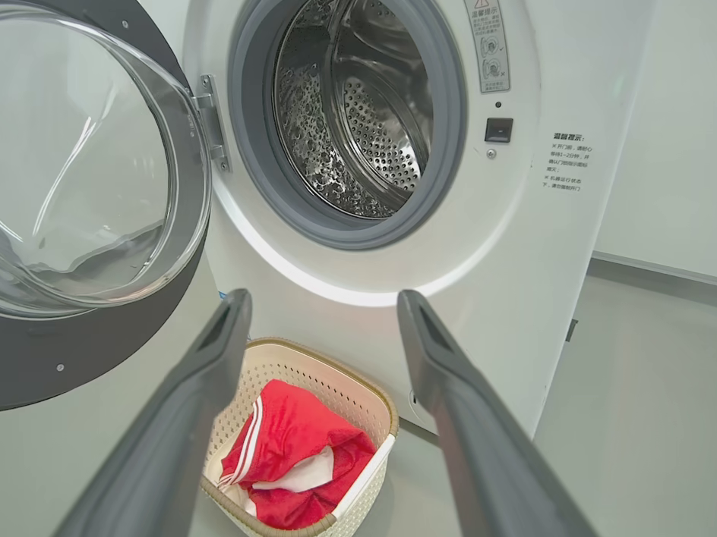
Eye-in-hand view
Operator: Who's farther from the camera here, the point at <83, 318> or the point at <55, 48>? Use a full sentence.
Robot: Between the point at <83, 318> and the point at <55, 48>, the object deeper in the scene is the point at <83, 318>.
Operator: Give me the depth of the point at <71, 49>. (Unit: mm) Use a full sentence.
Robot: The z-distance from the camera to the point at <71, 49> is 328 mm.
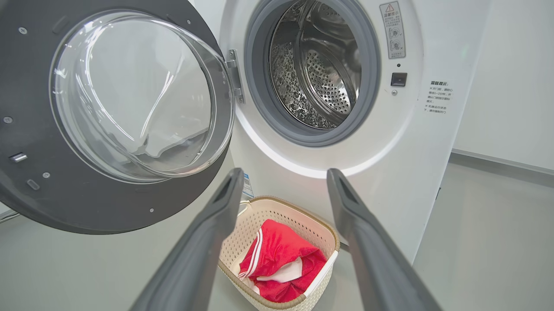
Operator: Give me the depth of the point at <205, 157>. (Unit: mm) Use a full sentence.
Robot: The z-distance from the camera to the point at <205, 157> is 451 mm.
